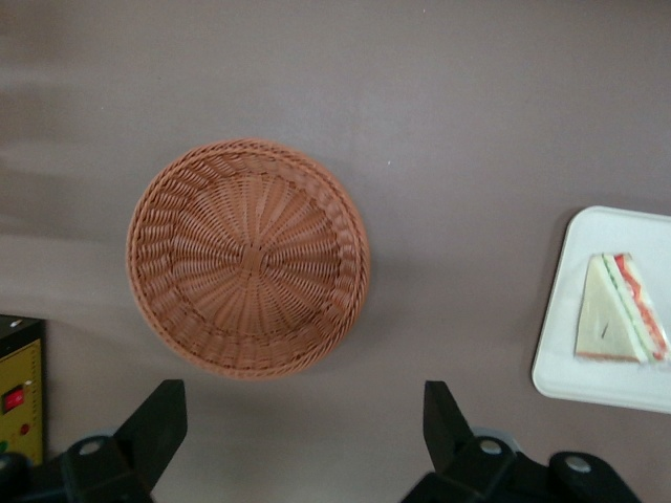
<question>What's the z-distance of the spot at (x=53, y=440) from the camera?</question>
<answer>Roughly 0.594 meters from the viewpoint.</answer>
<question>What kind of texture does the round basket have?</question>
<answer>A woven, wicker-like texture.</answer>
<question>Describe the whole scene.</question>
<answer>A round, brownish-orange basket sits empty on a plain grey surface, with a white tray holding a triangular sandwich to its right. Part of a yellow and black box with a red switch shows at the left edge. Two black gripper fingers reach in from the bottom of the view.</answer>
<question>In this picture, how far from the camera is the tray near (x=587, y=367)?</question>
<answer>Somewhere near 0.557 meters.</answer>
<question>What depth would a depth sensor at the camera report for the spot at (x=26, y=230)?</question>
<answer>The camera is 0.538 meters from the spot at (x=26, y=230).</answer>
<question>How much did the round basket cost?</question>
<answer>Can't tell from the photo.</answer>
